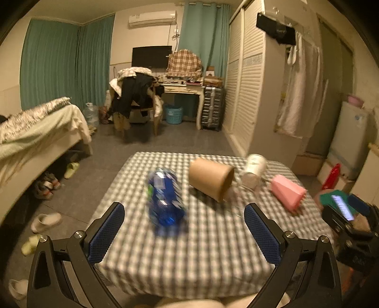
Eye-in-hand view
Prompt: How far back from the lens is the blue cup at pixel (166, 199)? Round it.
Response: 0.24 m

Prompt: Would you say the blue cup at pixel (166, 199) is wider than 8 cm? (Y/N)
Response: N

